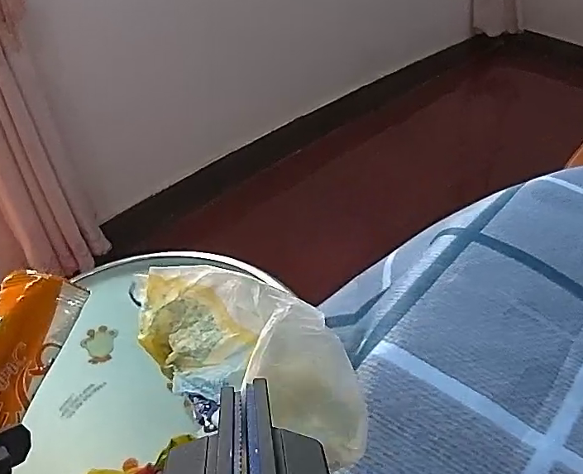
[INFO] depth at the surface at (327, 28) (feet): 5.1
[INFO] sensor-to-surface at (508, 150) distance (feet): 5.4
[INFO] distance camera to the surface at (32, 185) (feet): 3.1
[INFO] viewer distance to the surface at (320, 34) (feet): 5.1
